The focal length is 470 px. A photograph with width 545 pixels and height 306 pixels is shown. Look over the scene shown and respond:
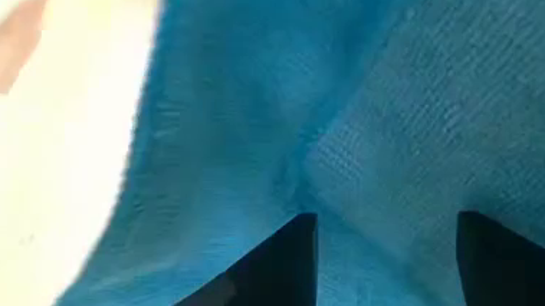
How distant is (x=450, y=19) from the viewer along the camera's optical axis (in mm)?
94

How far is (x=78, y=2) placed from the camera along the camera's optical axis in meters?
0.33

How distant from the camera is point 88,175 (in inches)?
9.43

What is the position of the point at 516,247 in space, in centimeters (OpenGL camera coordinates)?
(4.3, -1.7, -7.7)

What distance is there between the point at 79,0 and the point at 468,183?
30.8cm

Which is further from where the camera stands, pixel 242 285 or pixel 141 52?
pixel 141 52

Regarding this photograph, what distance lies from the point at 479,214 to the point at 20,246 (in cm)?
18.6

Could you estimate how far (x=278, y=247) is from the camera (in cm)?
8.5

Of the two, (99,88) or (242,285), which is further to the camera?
(99,88)

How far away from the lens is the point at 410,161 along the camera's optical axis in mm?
111

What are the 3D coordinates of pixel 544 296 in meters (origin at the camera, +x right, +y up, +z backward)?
(0.039, -0.021, -0.062)

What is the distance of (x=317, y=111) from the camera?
122 mm

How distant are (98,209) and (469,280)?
0.18 m

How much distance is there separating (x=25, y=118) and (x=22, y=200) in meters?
0.05

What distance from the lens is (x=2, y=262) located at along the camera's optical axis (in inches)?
7.97

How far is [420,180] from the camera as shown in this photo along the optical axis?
11.1 centimetres
